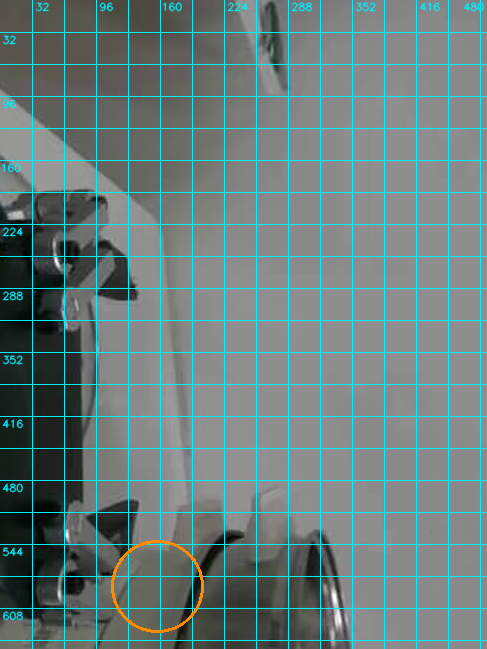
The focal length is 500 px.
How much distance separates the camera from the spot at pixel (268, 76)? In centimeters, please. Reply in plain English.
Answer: The z-distance from the camera to the spot at pixel (268, 76) is 61.0 cm.
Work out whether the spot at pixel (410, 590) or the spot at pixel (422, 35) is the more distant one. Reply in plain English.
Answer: Depth comparison of the spot at pixel (410, 590) and the spot at pixel (422, 35): the farther is the spot at pixel (422, 35).
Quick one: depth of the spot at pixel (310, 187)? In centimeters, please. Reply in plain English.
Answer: From where the picture was taken, the spot at pixel (310, 187) is about 73.1 cm away.
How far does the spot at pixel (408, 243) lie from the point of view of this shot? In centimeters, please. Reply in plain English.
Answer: The range from the camera to the spot at pixel (408, 243) is 67.8 cm.
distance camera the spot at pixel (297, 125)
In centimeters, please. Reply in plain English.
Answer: Looking through the camera, the spot at pixel (297, 125) is about 75.4 cm away.
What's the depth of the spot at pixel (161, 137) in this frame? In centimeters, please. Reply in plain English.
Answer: The photo places the spot at pixel (161, 137) at a depth of 81.3 cm.
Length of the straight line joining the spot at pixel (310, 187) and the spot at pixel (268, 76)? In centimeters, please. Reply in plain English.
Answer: The real-world distance between the spot at pixel (310, 187) and the spot at pixel (268, 76) is approximately 16.7 cm.
